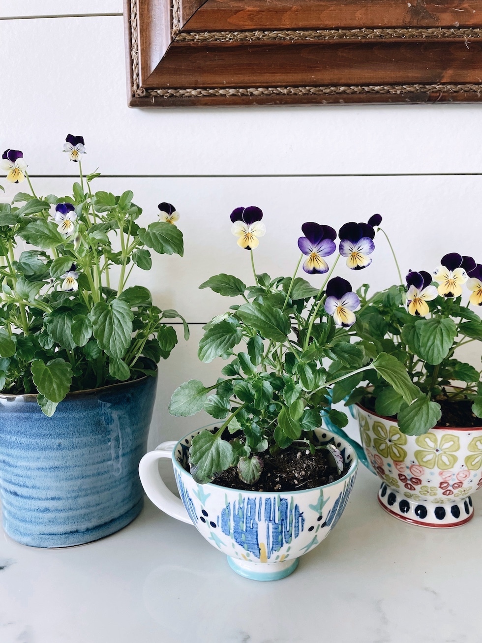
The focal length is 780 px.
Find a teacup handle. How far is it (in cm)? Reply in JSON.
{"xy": [159, 484], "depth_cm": 54.9}
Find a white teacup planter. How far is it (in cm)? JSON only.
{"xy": [251, 513], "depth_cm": 47.9}
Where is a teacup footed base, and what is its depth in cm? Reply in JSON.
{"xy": [425, 510], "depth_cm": 58.1}
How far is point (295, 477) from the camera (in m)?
0.50
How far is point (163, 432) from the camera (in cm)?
70.5
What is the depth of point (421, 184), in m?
0.66
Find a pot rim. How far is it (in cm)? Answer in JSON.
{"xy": [230, 488], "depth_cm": 48.0}
